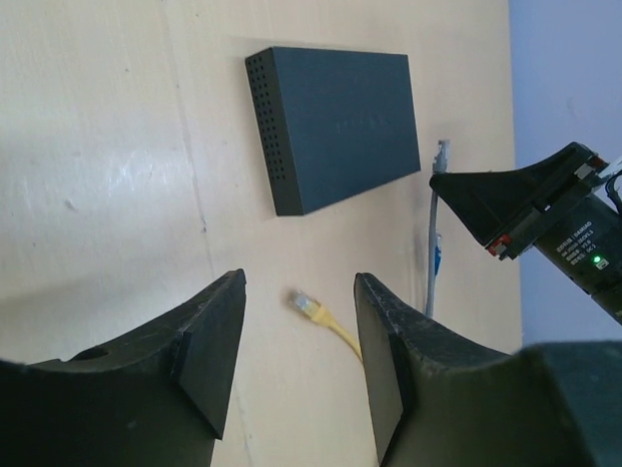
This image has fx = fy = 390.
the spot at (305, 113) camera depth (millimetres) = 240
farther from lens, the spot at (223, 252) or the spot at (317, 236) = spot at (317, 236)
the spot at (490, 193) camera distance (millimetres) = 324
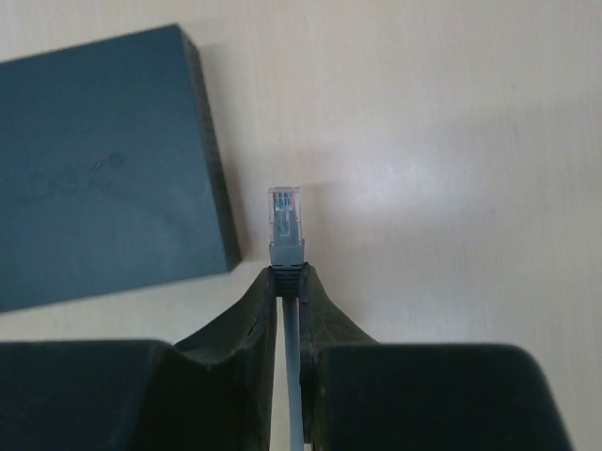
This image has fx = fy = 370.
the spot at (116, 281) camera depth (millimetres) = 154
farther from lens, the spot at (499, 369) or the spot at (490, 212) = spot at (490, 212)
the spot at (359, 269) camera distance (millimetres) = 177
